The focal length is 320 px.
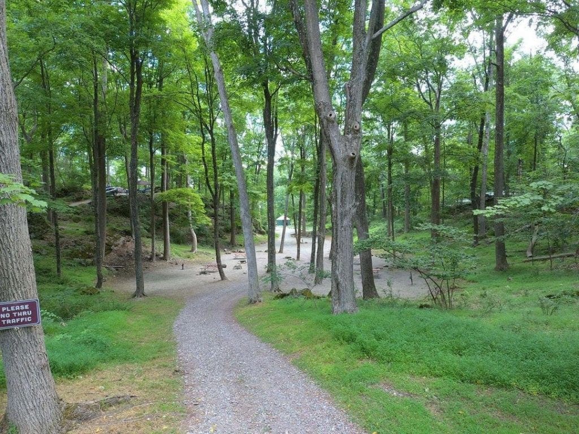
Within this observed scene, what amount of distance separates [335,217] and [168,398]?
5.14 metres

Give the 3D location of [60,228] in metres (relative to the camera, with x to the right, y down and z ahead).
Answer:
(-13.31, 0.67, 18.52)

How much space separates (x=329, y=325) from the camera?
681 centimetres

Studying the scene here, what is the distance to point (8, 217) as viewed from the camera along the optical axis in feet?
12.1

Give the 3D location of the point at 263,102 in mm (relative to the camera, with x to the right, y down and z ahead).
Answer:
(-1267, -5638, 15703)

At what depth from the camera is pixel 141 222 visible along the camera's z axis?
24891 millimetres

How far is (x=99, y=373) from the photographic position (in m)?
5.66

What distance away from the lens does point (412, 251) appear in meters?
8.54

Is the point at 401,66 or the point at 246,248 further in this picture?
the point at 401,66

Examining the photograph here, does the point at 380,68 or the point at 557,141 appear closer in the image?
the point at 380,68

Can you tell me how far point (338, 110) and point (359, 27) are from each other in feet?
30.7

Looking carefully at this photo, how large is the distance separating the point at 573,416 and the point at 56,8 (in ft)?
55.7

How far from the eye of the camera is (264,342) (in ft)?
24.2

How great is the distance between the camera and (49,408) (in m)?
3.82

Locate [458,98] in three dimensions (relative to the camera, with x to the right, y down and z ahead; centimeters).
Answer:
(866, -609, 1631)

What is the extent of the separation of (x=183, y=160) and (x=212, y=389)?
24.5 metres

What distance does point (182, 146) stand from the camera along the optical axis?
18453mm

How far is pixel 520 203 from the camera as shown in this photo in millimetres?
4594

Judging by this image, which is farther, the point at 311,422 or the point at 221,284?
the point at 221,284

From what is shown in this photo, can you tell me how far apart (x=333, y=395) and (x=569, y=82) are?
767 inches

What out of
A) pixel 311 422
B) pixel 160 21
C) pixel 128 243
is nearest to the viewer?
pixel 311 422

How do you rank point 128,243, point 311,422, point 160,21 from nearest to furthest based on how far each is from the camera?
point 311,422
point 160,21
point 128,243

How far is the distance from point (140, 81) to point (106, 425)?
12.8 m
